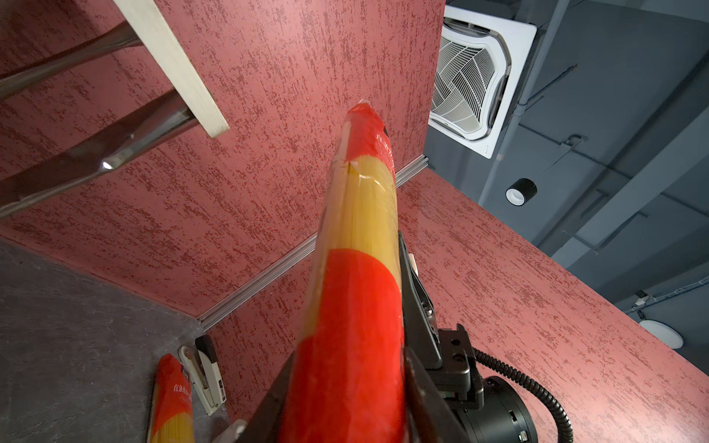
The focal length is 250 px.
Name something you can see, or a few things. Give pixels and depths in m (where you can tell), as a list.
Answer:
- stapler [203,375]: 0.562 m
- pack [356,268]

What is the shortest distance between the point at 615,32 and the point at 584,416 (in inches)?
92.87

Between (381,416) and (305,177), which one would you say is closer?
(381,416)

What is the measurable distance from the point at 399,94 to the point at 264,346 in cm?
77.4

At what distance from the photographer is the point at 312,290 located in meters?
0.084

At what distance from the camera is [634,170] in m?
2.054

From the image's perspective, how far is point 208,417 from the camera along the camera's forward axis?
532mm

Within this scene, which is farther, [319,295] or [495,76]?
[495,76]

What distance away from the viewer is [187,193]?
1.673 ft

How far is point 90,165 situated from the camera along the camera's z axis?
0.153m

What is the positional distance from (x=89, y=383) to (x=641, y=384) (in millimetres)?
1067

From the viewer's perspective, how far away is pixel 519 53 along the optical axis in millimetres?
1552

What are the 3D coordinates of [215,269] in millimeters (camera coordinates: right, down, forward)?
(-375, 128, 687)

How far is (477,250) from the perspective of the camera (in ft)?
2.560

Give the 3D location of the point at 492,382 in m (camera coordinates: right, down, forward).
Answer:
(0.129, 0.139, 0.228)

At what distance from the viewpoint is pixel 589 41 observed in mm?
1812

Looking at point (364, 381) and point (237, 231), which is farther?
point (237, 231)

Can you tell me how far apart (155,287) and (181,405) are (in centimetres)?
29.0
